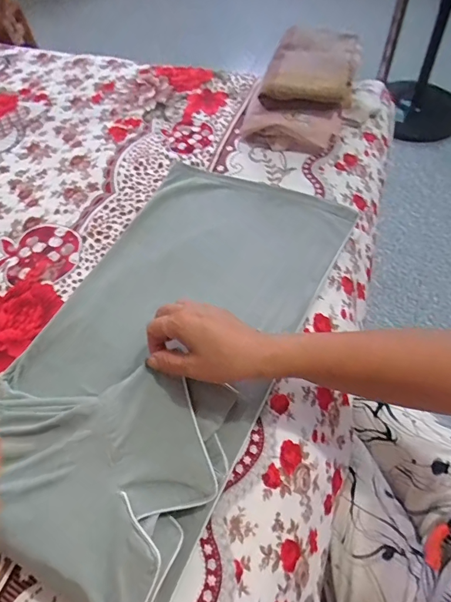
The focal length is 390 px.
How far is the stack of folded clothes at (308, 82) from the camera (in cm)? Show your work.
Opposite edges: (325, 29), (284, 150)
Real size ≈ 20.2 cm
Size in pixels = √((325 − 284)² + (150 − 29)²) = 128 px
Distance = focal length × real size ÷ size in pixels = 390 × 20.2 ÷ 128 = 61.5 cm
